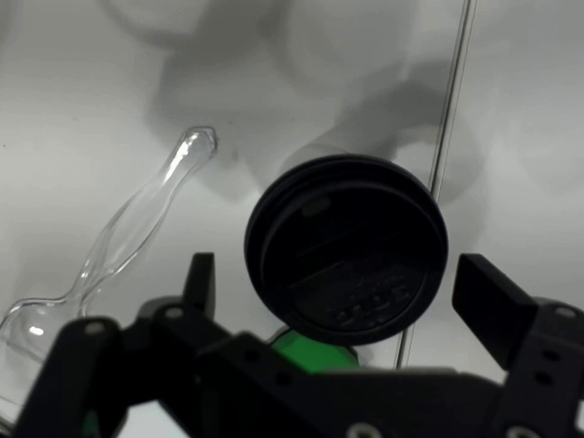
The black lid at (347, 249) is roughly 2.9 inches across.
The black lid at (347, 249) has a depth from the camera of 6.4 inches.
